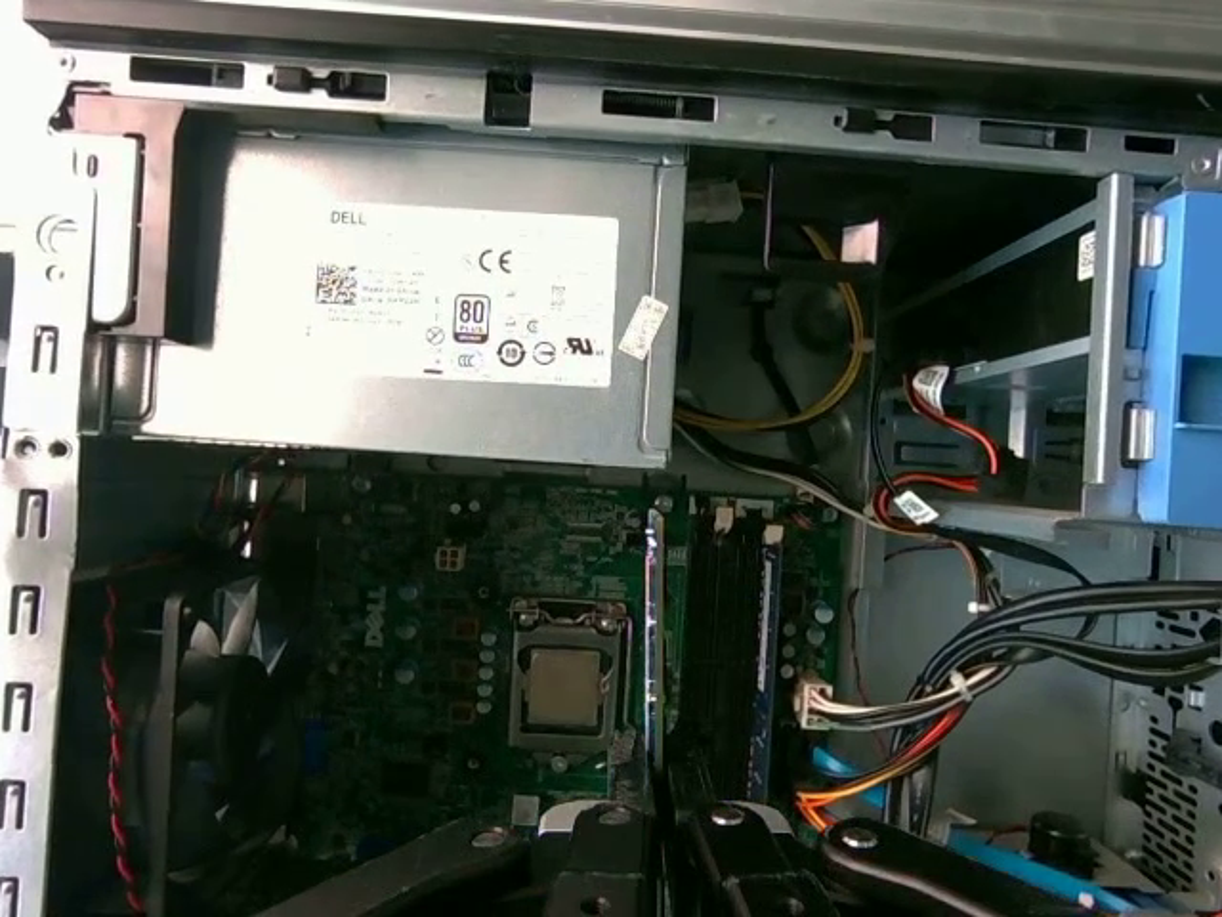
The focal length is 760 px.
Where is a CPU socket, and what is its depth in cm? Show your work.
Location: (569, 640)
Edge pixels: (565, 751), (570, 600)
Size in the image = sqrt((570 - 565)**2 + (751 - 600)**2) = 151 px
Physical size ~ 6.5 cm
Depth = focal length * physical size / size in the image = 760 * 6.5 / 151 = 32.7 cm
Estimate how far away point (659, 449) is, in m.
0.190
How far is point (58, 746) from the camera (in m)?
0.173
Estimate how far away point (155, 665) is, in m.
0.188
